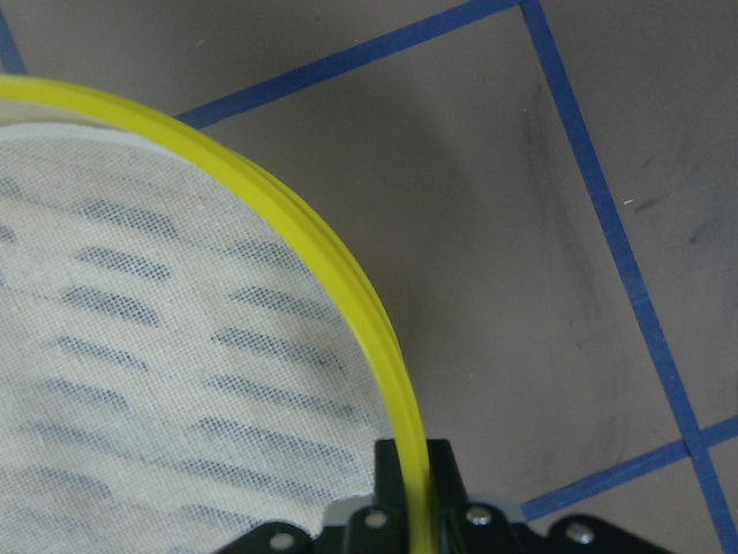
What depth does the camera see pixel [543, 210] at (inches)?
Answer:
10.3 inches
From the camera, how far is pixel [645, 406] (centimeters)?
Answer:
26.5 centimeters
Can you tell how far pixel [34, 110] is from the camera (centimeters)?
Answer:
14.4 centimeters
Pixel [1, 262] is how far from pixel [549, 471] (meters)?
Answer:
0.249 meters
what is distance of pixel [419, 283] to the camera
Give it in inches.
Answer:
10.3 inches
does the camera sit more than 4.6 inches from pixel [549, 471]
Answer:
yes
